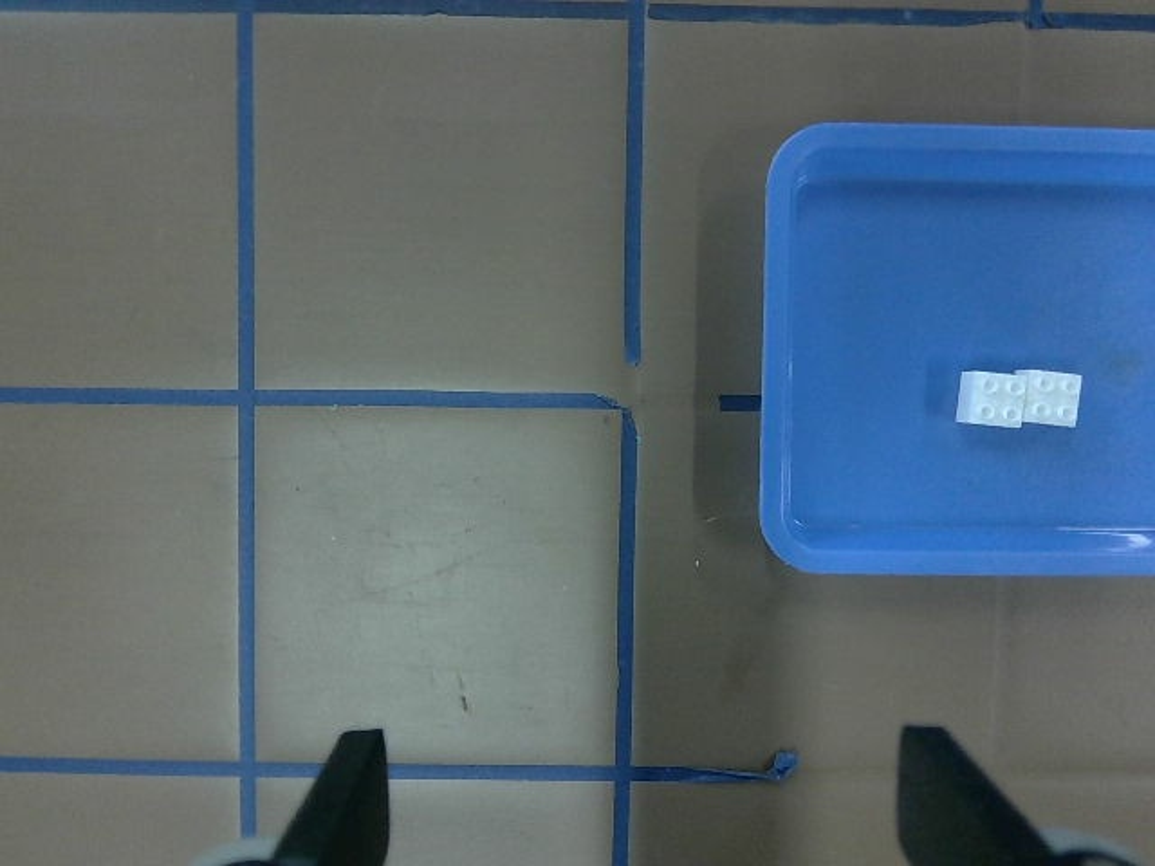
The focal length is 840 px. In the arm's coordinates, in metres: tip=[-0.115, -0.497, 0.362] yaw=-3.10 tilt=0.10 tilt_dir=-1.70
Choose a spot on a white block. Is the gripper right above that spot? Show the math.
White block: pixel (993, 397)
Spot straight below the gripper: (597, 522)
Offset right in the picture ~ 0.240 m
Offset up in the picture ~ 0.072 m
Picture right, in the arm's axes = (cos(yaw), sin(yaw)) = (cos(-3.10), sin(-3.10)) = (-0.999, -0.042)
Picture up, in the arm's axes = (-sin(yaw), cos(yaw)) = (0.042, -0.999)
Move = offset right * picture right + offset up * picture up = 0.240 * (-0.999, -0.042) + 0.072 * (0.042, -0.999) = (-0.237, -0.082) m
New position = tip + move = (-0.115, -0.497) + (-0.237, -0.082) = (-0.352, -0.579) m
Distance to move = sqrt((-0.237)**2 + (-0.082)**2) = 0.251 m
Lined up (within 0.02 m)? 0.251 >= 0.02, so no
